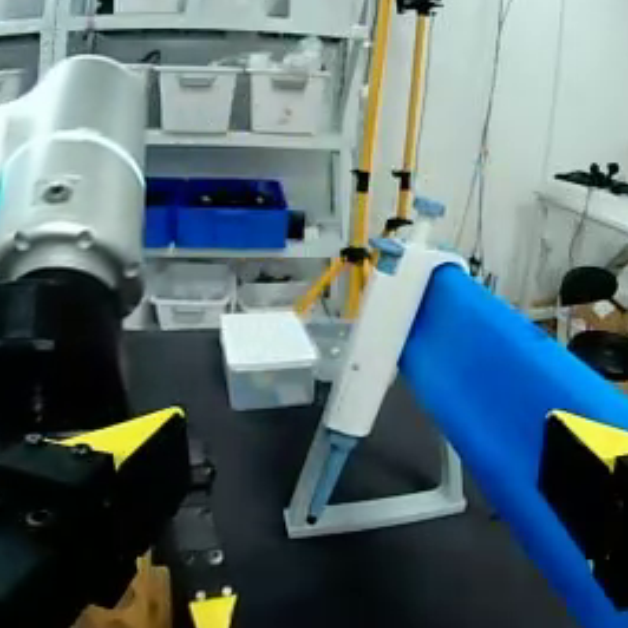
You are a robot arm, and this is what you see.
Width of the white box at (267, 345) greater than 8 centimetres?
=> yes
